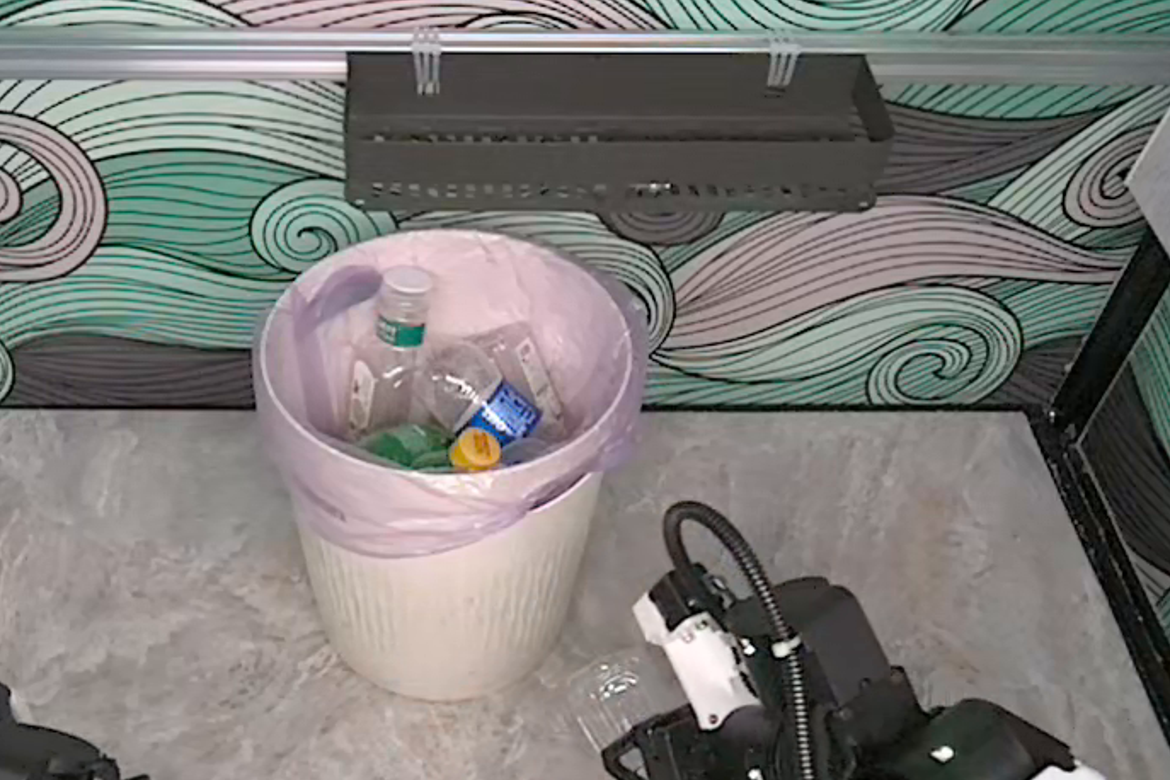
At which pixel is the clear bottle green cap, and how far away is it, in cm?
(395, 394), 97.1 cm
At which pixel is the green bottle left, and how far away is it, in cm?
(414, 447), 92.1 cm
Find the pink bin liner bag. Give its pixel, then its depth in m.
(324, 310), 0.941 m
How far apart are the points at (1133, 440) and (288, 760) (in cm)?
85.4
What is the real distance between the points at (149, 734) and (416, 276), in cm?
42.7
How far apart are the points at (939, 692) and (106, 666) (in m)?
0.699
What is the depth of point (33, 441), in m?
1.221
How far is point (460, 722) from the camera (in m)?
1.009
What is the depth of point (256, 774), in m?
0.981
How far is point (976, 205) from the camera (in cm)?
110.3
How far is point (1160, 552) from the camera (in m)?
1.138
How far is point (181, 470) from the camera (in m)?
1.201
